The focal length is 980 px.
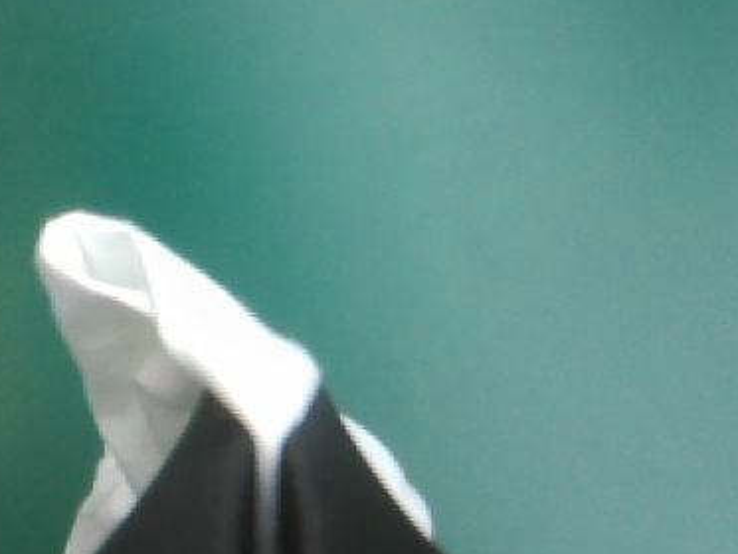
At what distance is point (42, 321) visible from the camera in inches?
11.98

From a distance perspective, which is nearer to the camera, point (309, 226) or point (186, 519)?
point (186, 519)

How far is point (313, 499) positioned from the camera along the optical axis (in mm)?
90

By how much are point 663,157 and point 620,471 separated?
0.317 feet

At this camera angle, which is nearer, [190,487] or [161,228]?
[190,487]

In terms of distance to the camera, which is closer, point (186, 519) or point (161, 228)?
point (186, 519)

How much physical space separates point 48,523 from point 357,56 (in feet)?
0.586

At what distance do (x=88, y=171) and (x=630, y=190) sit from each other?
0.574 feet

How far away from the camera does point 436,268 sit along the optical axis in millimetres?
299

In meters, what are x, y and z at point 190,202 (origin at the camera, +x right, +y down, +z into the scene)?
(-0.058, -0.024, 0.316)

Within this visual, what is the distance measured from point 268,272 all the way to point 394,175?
5.1 centimetres

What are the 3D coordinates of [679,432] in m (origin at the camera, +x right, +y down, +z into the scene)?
(0.081, 0.040, 0.275)

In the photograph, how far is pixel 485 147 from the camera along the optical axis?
0.313 meters

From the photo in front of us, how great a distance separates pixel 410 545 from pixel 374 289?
0.703ft

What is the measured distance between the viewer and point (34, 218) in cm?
32.0

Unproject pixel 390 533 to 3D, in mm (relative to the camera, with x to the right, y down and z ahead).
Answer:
(2, 22, 86)

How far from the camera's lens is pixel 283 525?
9.9 centimetres

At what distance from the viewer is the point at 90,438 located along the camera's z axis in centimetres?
28.8

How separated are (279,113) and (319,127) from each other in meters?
0.015

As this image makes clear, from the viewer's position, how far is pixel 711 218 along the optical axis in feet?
0.976

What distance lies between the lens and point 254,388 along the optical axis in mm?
111
